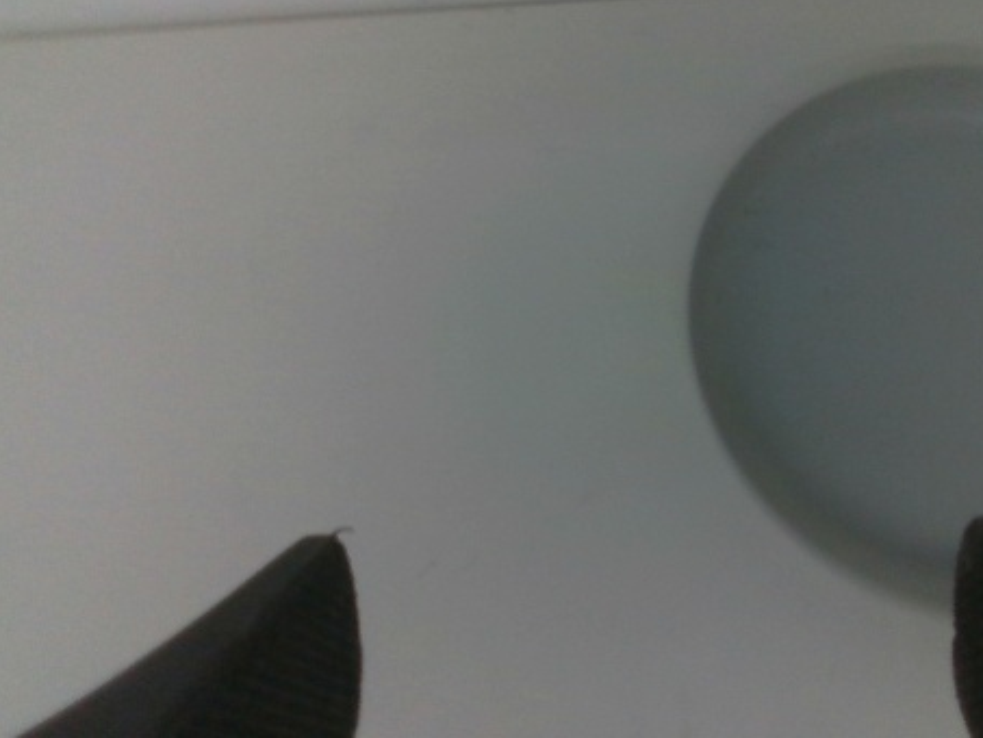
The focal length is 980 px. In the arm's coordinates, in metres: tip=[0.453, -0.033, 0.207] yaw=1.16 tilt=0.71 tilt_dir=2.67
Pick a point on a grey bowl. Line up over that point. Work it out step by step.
Grey bowl: at (971, 326)
Spot straight below the gripper: (622, 645)
Gap right in the image ≈ 0.125 m
Gap up in the image ≈ 0.100 m
Image right, in the arm's axes = (cos(yaw), sin(yaw)) = (cos(1.16), sin(1.16)) = (0.399, 0.917)
Image up, in the arm's axes = (-sin(yaw), cos(yaw)) = (-0.917, 0.399)
Move = gap right · image right + gap up · image up = 0.125 · (0.399, 0.917) + 0.100 · (-0.917, 0.399) = (-0.042, 0.155) m
Target = tip + move = (0.453, -0.033) + (-0.042, 0.155) = (0.411, 0.122) m
Length of the move = √((-0.042)² + 0.155²) = 0.161 m
Already lined up (within 0.02 m)? 0.161 ≥ 0.02, so no
